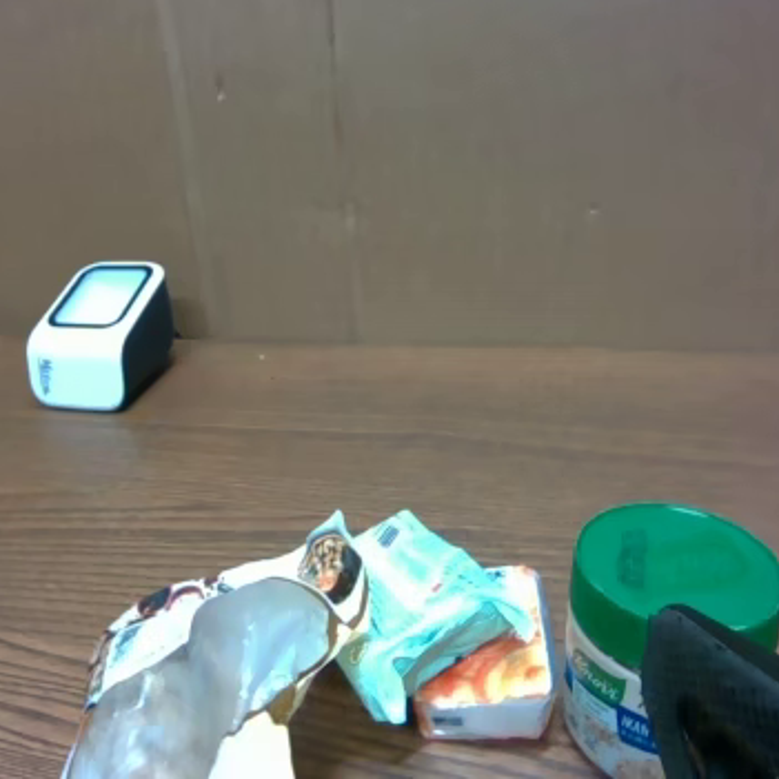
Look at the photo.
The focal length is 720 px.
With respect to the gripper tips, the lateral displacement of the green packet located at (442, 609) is 5.4 cm right.
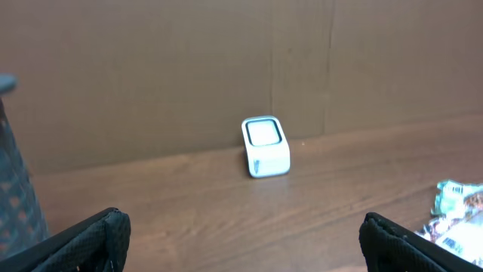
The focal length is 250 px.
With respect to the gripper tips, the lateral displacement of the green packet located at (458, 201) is 33.8 cm right.
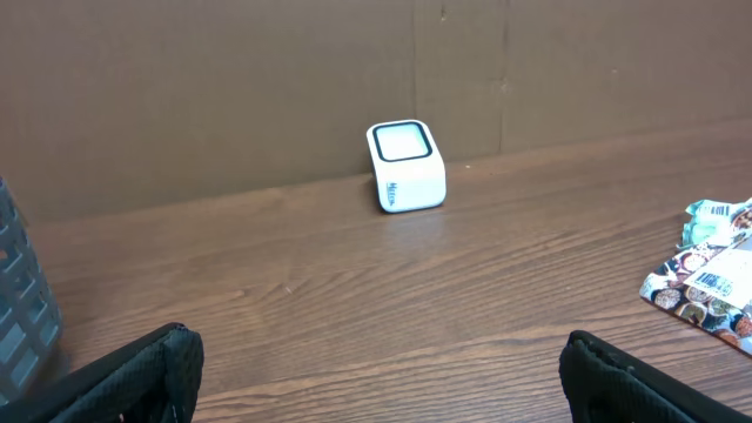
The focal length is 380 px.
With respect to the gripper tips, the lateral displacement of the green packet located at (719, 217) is 34.4 cm right.
